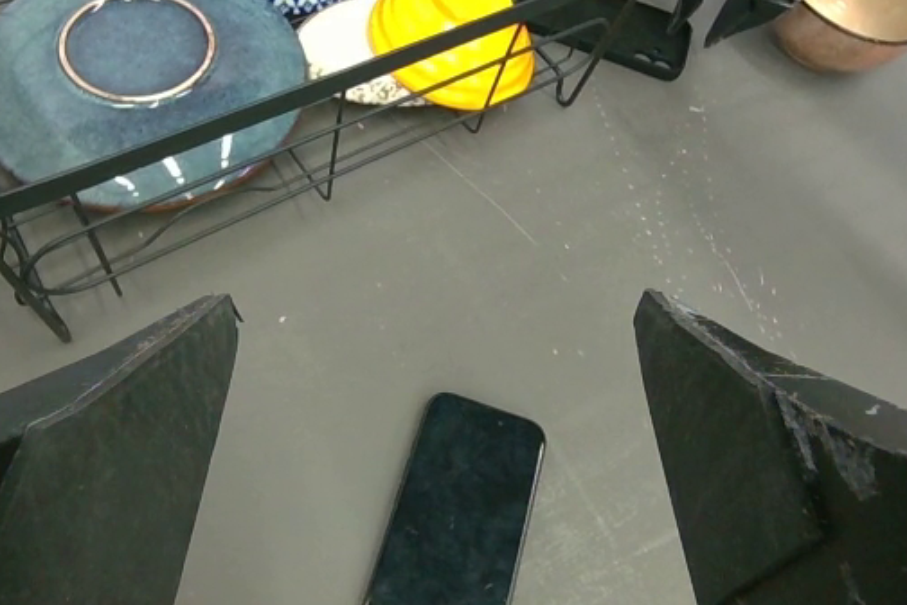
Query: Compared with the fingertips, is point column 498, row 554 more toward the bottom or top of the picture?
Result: Bottom.
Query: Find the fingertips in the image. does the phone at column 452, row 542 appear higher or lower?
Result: Lower.
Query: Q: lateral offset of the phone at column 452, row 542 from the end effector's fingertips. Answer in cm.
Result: Right by 1.1cm.
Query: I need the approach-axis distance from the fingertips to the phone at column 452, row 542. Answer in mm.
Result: 25mm.
